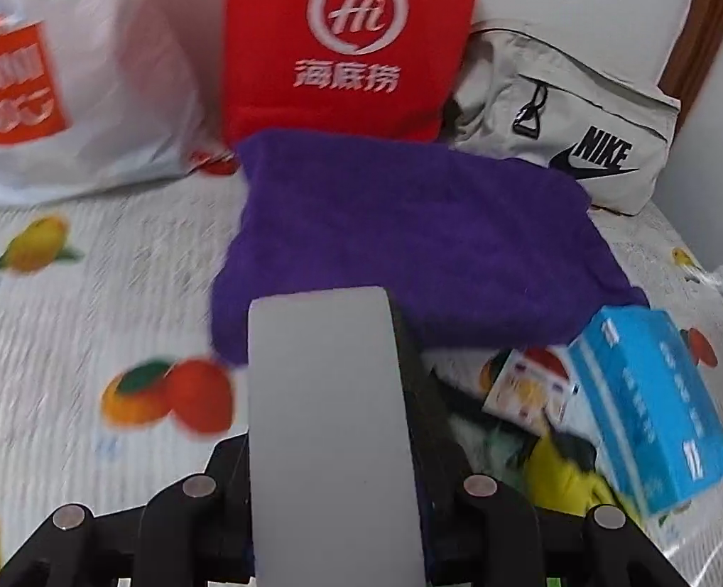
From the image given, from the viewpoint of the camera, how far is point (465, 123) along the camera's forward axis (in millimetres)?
466

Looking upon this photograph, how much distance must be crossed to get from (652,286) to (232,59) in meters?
0.495

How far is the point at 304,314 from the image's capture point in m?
0.090

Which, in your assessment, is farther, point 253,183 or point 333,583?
point 253,183

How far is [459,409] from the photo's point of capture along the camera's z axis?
274 millimetres

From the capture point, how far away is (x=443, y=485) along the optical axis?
81 mm

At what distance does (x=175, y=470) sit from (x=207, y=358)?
0.249 ft

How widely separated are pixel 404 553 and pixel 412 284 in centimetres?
23.9

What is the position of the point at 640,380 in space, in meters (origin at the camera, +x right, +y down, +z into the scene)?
(0.192, 0.059, 0.251)

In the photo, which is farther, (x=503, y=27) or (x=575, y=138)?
(x=575, y=138)

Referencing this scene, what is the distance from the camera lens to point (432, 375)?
0.286 m

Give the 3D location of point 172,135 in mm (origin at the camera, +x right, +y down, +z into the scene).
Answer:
(-159, -136, 330)

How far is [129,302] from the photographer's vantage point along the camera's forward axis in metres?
0.270

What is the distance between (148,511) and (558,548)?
77 mm

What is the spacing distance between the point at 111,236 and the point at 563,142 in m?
0.458

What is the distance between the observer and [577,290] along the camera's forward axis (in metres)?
0.358

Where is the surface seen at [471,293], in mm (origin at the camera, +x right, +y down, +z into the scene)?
(76, 0, 296)

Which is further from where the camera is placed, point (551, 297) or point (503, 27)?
point (503, 27)

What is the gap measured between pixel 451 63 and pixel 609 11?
35.3cm

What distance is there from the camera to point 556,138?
427 millimetres

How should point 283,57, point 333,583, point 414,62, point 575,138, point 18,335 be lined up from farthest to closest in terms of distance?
1. point 575,138
2. point 414,62
3. point 283,57
4. point 18,335
5. point 333,583

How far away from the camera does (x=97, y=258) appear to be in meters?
0.287

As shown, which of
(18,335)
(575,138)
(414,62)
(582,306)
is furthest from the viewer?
(575,138)
